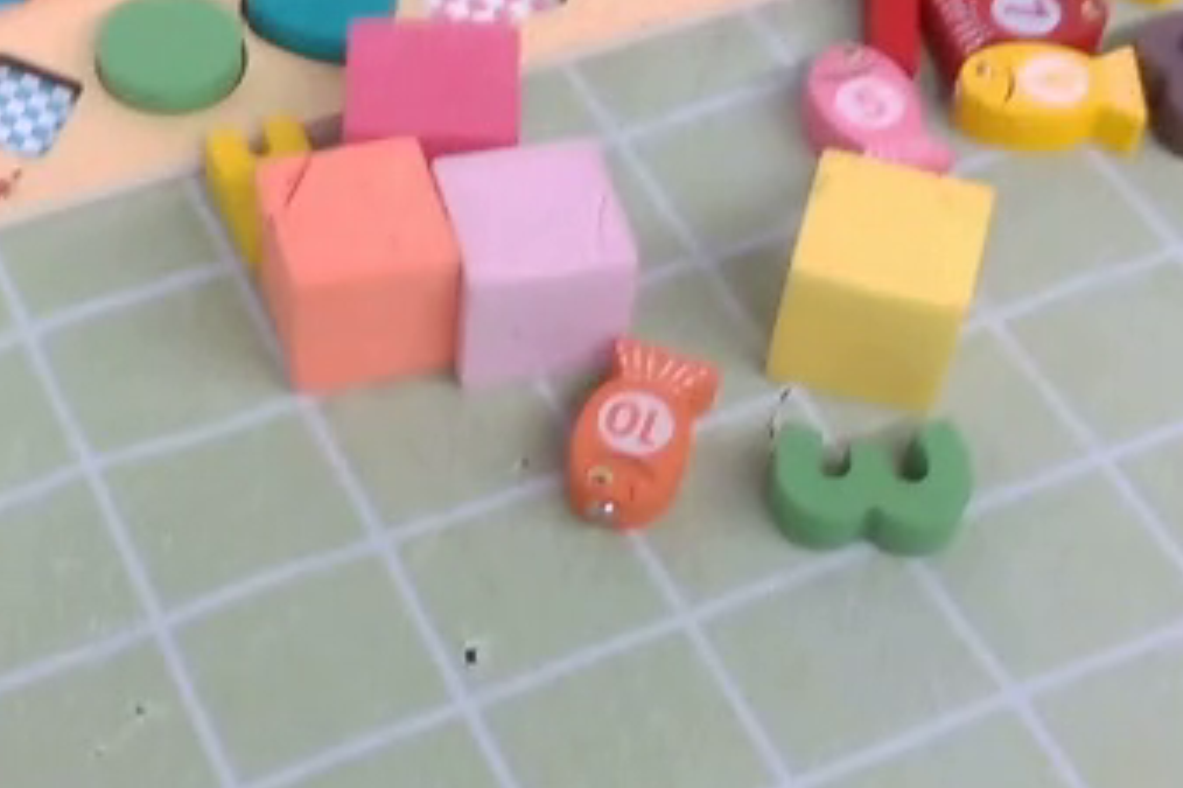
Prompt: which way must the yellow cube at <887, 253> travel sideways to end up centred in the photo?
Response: left

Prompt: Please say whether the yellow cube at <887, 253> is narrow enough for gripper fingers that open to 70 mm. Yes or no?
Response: yes

